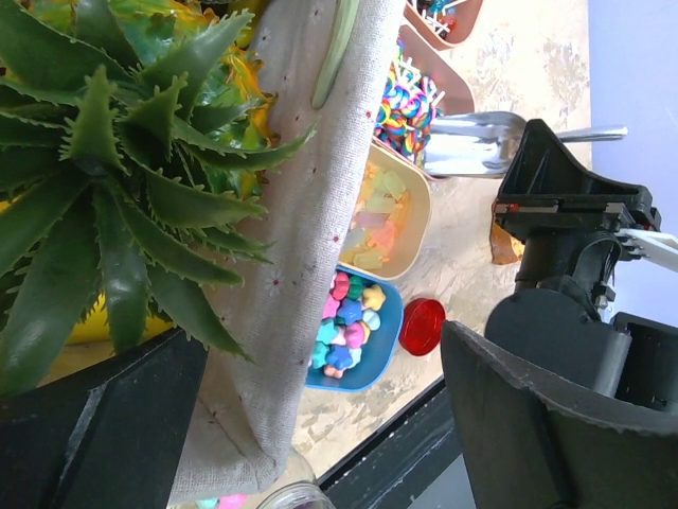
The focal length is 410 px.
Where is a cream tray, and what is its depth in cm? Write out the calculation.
Pixel: (424, 217)
Edge pixels: (374, 273), (407, 160)
Size in pixels = √((407 - 374)² + (273 - 160)²) = 118 px
Actual size ≈ 10.4 cm
Depth = focal length · actual size / size in pixels = 410 · 10.4 / 118 = 36.1 cm
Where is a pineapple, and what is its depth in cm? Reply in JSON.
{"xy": [117, 180], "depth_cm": 9.1}
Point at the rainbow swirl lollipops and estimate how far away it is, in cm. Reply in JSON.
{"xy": [409, 108], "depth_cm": 33.3}
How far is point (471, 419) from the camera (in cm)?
11.2
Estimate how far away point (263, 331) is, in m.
0.160
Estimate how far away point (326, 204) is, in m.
0.152
